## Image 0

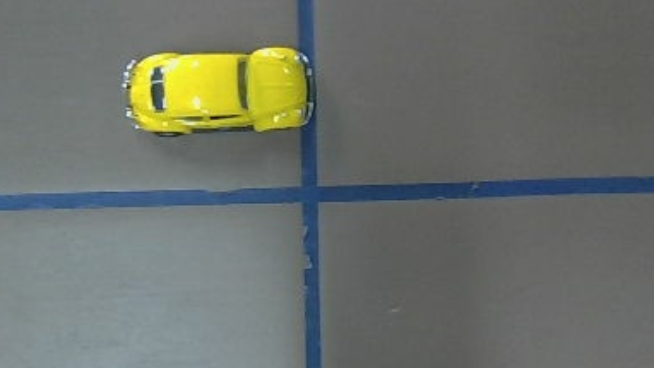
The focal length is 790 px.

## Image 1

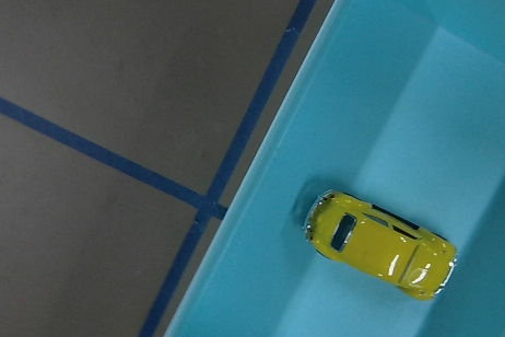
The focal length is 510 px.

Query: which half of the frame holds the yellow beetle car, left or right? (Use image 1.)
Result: right
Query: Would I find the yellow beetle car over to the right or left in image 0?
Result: left
